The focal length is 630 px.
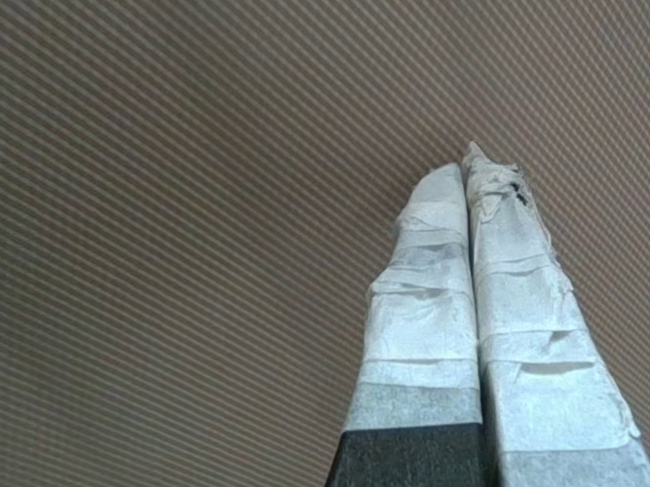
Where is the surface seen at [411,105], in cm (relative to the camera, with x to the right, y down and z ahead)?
(2.3, -3.7, 16.5)

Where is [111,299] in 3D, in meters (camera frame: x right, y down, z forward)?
(-0.053, 0.014, 0.169)

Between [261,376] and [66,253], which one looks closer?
[66,253]

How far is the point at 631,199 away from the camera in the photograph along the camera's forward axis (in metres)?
0.186

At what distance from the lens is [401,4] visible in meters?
0.154

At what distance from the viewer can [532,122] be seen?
17.1cm

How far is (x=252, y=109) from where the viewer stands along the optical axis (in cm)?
15.8

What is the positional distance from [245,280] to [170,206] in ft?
0.092

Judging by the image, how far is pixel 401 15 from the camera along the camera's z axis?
0.155m

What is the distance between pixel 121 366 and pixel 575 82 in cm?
14.6

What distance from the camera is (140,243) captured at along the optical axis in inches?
6.50

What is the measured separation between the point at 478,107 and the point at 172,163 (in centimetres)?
8.1

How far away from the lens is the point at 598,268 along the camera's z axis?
7.68 inches

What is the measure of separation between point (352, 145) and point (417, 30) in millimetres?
34

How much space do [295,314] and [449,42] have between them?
8.4cm

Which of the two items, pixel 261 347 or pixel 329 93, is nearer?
pixel 329 93

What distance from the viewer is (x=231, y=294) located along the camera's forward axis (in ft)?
0.576

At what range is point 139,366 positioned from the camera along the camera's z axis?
177mm

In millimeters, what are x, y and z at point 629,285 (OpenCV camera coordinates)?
(102, 14, 199)

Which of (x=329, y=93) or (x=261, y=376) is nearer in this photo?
(x=329, y=93)
